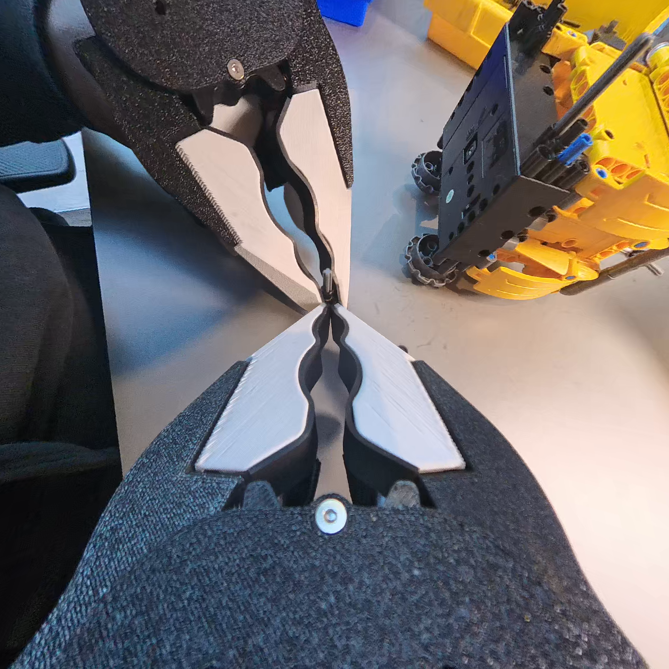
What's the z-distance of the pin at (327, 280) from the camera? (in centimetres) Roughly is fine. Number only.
15

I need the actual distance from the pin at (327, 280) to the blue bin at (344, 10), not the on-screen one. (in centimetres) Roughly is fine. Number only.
36

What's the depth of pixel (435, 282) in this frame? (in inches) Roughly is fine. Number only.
7

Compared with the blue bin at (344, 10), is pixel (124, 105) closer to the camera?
Yes

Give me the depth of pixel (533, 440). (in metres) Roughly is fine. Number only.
0.17

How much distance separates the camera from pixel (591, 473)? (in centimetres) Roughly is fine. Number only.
17

